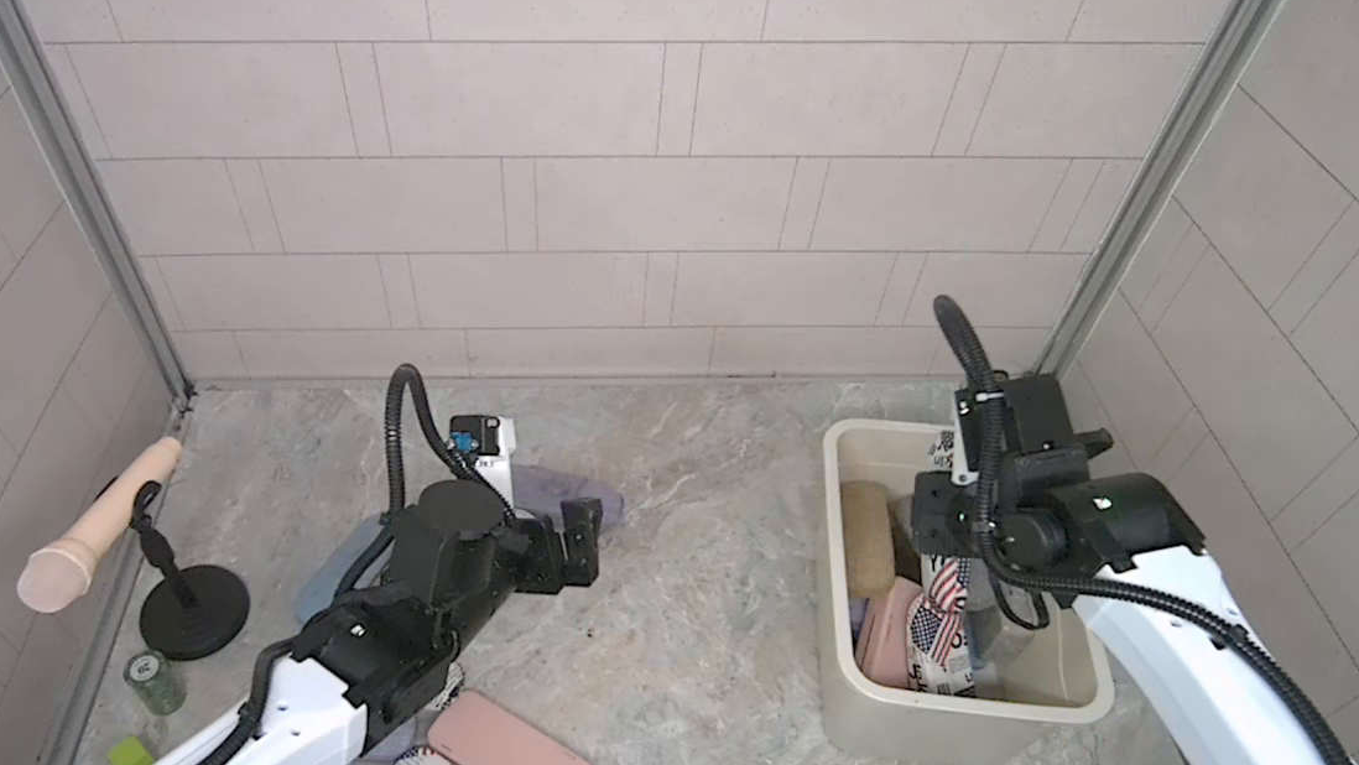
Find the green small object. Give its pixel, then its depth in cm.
(160, 686), 87.5 cm
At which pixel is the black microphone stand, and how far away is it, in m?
(186, 617), 0.965 m
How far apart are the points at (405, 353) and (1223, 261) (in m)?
0.941
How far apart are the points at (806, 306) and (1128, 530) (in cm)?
69.6
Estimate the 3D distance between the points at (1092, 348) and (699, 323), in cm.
50.6
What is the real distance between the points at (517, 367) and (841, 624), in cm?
61.2
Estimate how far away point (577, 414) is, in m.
1.200
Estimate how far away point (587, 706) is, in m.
0.934
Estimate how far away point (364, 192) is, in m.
1.045
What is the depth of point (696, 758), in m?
0.898
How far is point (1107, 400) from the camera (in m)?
1.144
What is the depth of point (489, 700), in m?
0.917
